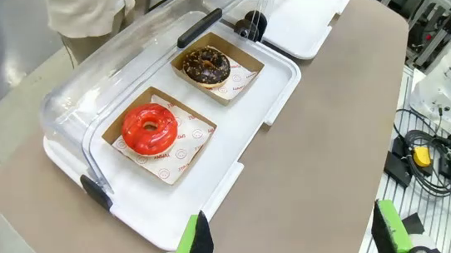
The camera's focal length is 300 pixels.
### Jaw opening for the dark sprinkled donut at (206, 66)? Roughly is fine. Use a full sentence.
Width-wise, the dark sprinkled donut at (206, 66) comes in at 0.09 meters.

